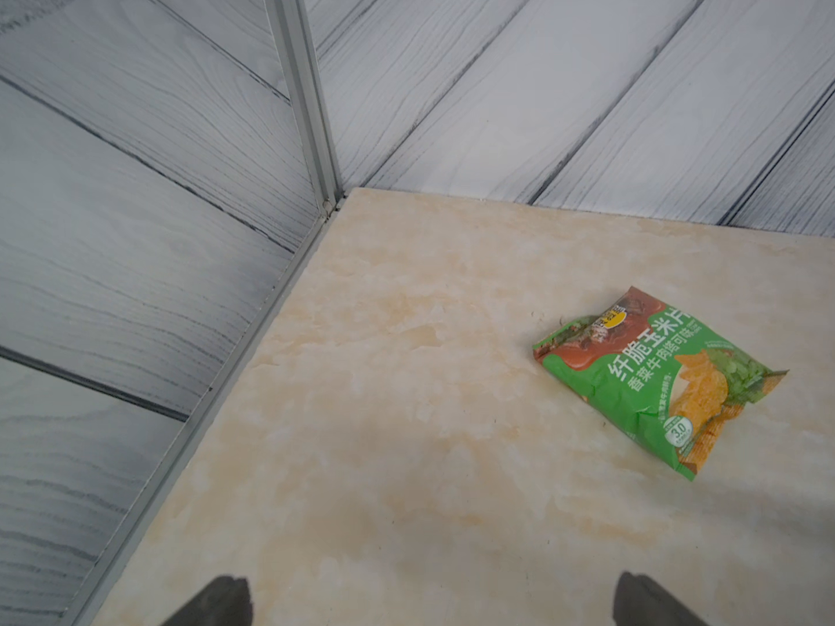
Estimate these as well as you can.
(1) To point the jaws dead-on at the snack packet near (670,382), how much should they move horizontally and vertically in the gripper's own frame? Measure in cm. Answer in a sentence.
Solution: To center the snack packet near (670,382) on the tool axis, the gripper moves 17.9 cm right and 4.7 cm down.
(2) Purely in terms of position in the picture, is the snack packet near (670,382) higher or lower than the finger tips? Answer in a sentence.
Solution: The snack packet near (670,382) is higher in the picture.
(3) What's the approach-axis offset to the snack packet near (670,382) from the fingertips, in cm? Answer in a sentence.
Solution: The axial distance from the jaws to the snack packet near (670,382) is 18.2 cm.
